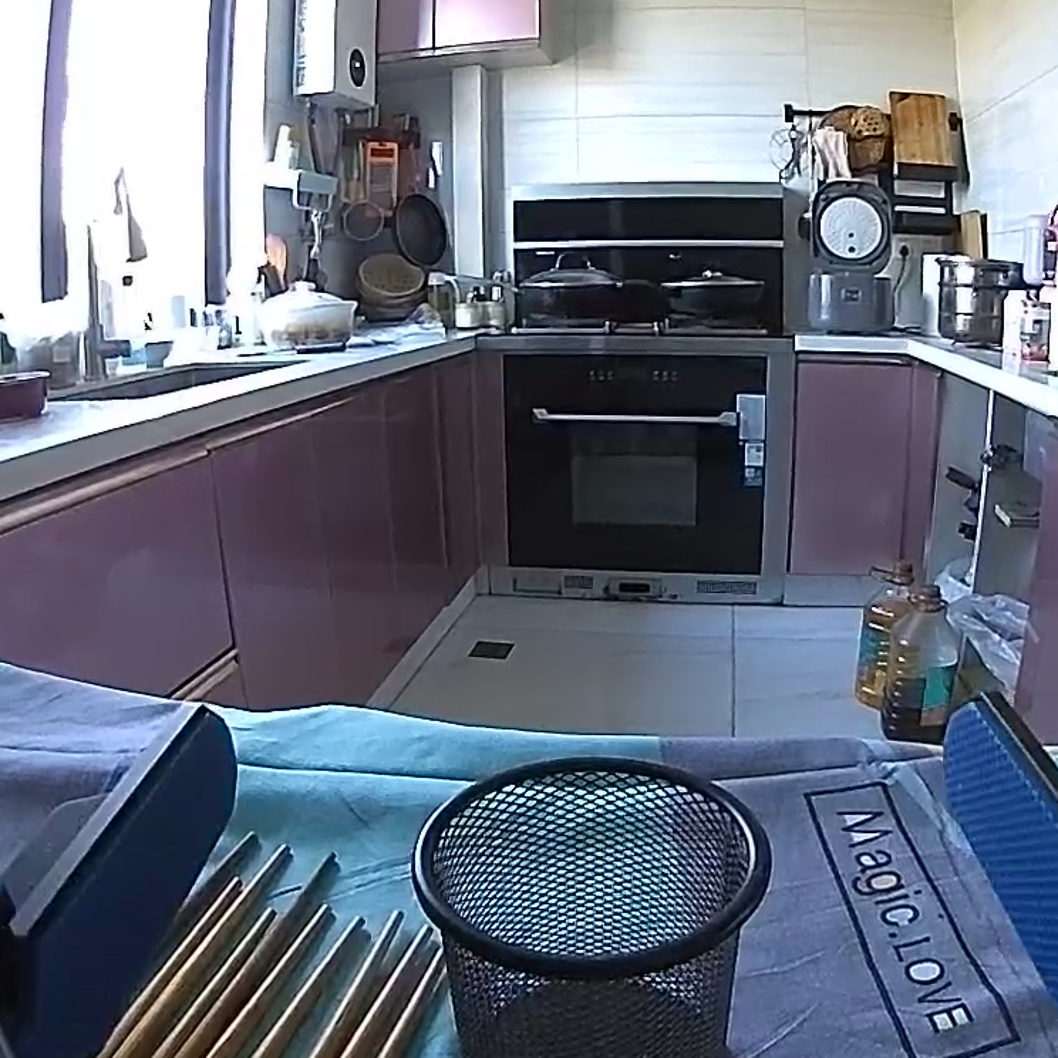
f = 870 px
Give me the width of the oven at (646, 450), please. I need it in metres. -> 0.82 metres
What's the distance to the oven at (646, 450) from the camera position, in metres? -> 2.47 metres
